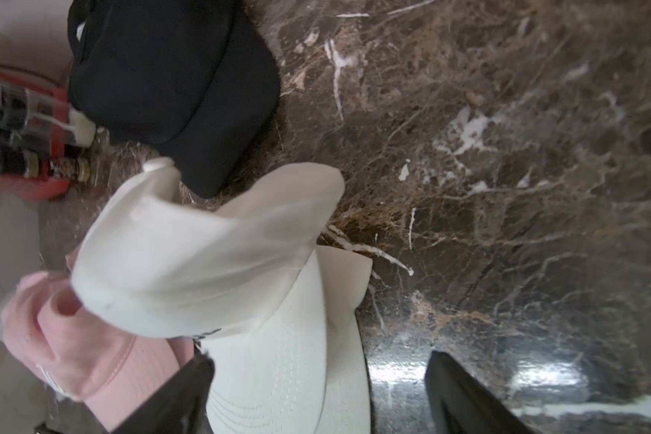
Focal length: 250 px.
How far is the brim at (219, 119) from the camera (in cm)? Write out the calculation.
True size ≈ 16.8 cm
Edge pixels: (183, 182), (264, 44)
Apparent size = √((264 − 183)² + (182 − 44)²) = 160 px
Depth = focal length × true size / apparent size = 250 × 16.8 / 160 = 26.2 cm
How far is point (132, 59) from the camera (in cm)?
22.1
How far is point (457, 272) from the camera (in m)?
0.165
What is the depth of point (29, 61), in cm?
55.7
